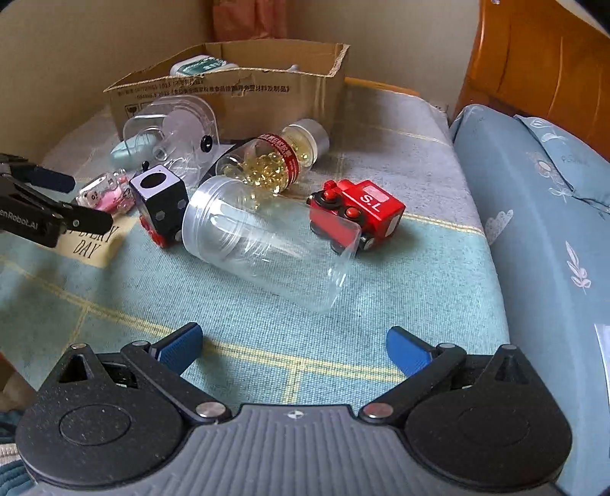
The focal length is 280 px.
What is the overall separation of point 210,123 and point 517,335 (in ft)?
1.849

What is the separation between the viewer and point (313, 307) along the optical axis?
0.164m

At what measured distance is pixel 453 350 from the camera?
0.273 ft

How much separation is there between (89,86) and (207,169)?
0.455 m

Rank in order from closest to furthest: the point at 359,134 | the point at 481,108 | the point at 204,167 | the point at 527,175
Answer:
1. the point at 204,167
2. the point at 359,134
3. the point at 527,175
4. the point at 481,108

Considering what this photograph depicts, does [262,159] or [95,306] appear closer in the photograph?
[95,306]

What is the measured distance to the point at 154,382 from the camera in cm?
6.5

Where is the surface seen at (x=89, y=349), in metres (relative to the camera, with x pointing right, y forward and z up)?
(-0.069, 0.073, -0.029)

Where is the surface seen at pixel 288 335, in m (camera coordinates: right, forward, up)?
(-0.003, 0.153, -0.041)

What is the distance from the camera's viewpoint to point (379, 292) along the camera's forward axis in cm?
17.1

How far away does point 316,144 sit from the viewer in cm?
21.8

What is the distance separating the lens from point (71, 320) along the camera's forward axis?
0.149m

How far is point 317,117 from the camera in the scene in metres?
0.229

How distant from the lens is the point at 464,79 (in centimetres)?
83.0

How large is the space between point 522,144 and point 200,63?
859 millimetres

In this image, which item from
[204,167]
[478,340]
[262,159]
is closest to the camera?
[478,340]

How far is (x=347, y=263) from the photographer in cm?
18.1

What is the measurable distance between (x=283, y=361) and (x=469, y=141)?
928 mm

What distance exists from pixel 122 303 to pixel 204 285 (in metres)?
0.059

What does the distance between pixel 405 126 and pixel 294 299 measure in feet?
0.927

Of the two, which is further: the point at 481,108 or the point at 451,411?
the point at 481,108

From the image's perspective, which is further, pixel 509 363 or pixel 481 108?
pixel 481 108

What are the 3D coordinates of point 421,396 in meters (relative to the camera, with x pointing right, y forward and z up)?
(0.032, 0.061, -0.034)
